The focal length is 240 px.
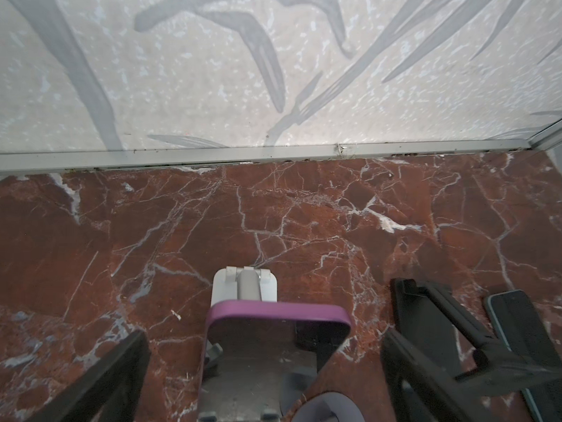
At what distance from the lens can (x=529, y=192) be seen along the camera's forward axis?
0.445m

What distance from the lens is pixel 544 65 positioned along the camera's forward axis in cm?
36.1

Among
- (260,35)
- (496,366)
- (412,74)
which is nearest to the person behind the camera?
(496,366)

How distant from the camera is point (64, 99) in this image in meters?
0.220

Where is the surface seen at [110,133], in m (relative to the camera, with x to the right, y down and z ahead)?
(-0.202, -0.085, 0.266)

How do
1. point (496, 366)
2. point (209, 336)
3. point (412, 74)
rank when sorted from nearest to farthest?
point (209, 336) → point (496, 366) → point (412, 74)

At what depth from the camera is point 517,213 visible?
0.414 meters

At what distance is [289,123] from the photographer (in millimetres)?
330

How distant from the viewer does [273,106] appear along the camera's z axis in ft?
0.976

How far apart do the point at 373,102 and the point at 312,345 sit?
31.7cm

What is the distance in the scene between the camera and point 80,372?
0.186m

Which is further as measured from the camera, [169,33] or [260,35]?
[260,35]

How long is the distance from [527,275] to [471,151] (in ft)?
0.722

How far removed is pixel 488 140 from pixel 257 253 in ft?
1.736

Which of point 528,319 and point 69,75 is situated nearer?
point 69,75

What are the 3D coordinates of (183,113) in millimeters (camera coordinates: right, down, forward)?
(-116, -107, 270)

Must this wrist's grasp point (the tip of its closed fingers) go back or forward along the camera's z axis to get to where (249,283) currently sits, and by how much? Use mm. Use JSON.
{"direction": "forward", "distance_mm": 121}

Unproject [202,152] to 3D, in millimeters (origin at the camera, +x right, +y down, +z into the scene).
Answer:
(-109, -75, 318)

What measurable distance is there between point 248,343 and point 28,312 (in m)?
0.219

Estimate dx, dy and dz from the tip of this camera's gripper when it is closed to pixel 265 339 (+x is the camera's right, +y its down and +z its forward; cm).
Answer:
(-0.1, 0.7, 1.9)

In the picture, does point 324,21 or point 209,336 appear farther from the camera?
point 324,21

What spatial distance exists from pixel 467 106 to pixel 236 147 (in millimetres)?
378

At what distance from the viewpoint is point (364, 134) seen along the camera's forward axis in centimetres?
39.5

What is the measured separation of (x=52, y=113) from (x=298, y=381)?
12.75 inches

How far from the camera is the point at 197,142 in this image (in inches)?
12.35

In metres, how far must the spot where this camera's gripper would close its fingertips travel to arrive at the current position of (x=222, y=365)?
0.047

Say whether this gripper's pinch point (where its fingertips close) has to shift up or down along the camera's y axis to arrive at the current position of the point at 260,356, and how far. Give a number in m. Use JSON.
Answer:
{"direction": "down", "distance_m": 0.020}
